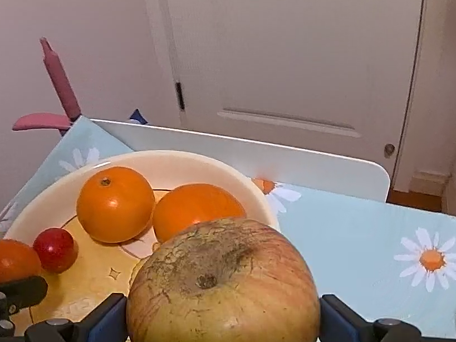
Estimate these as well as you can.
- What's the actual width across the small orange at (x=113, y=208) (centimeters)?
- 5.8 cm
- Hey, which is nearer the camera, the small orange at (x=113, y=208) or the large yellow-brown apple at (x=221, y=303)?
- the large yellow-brown apple
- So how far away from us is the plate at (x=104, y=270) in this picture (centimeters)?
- 29.0 cm
